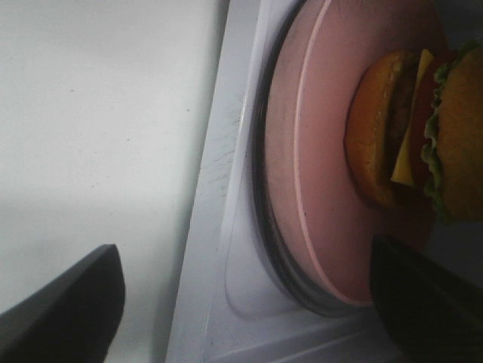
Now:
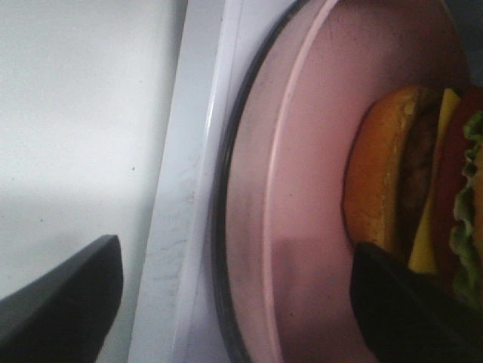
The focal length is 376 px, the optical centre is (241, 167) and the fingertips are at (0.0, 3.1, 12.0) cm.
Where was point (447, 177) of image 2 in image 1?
[421, 109]
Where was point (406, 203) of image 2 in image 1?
[392, 133]
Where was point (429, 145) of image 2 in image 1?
[410, 91]
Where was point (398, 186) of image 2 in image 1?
[386, 122]
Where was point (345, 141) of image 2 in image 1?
[348, 93]
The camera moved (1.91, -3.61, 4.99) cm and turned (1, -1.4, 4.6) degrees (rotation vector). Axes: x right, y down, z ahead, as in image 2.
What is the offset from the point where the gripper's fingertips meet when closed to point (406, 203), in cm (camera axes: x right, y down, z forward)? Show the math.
Match in image 1: (392, 133)
Lens distortion: small
Without the rotation = (392, 133) rotated by (-1, 1.4, -4.6) degrees = (400, 127)
Disparity in y = 127 - 203 = -76 px
Pixels from centre = 127 - 167 = -40 px
Depth = (focal length * move down - pixels from centre * move ahead) / disparity = (376 * (-3.61) - (-40) * 4.99) / (-76) = (-1357.36 - (-199.6)) / (-76) = -1157.76 / (-76) = 15.2 cm
Right of the camera = (x - centre x) * depth / focal length = (406 - 241) * 15.2 / 376 = 6.7 cm
Down from the camera = (y - centre y) * depth / focal length = (203 - 167) * 15.2 / 376 = 1.5 cm
From the fingertips = (right, down, depth) - fingertips = (6.7, 1.5, 15.2) - (0.0, 3.1, 12.0) = (6.7, -1.6, 3.2) cm
If I closed now, would that point be between the fingertips? no
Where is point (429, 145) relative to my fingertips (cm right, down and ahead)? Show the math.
Match in image 1: (410, 91)
Lens distortion: small
Without the rotation = (410, 91) rotated by (-1, 1.4, -4.6) degrees = (414, 83)
Disparity in y = 83 - 145 = -62 px
Pixels from centre = 83 - 167 = -84 px
Depth = (focal length * move down - pixels from centre * move ahead) / disparity = (376 * (-3.61) - (-84) * 4.99) / (-62) = (-1357.36 - (-419.16)) / (-62) = -938.2 / (-62) = 15.1 cm
Right of the camera = (x - centre x) * depth / focal length = (429 - 241) * 15.1 / 376 = 7.5 cm
Down from the camera = (y - centre y) * depth / focal length = (145 - 167) * 15.1 / 376 = -0.9 cm
From the fingertips = (right, down, depth) - fingertips = (7.5, -0.9, 15.1) - (0.0, 3.1, 12.0) = (7.5, -4.0, 3.1) cm
If I closed now, would that point be between the fingertips? no
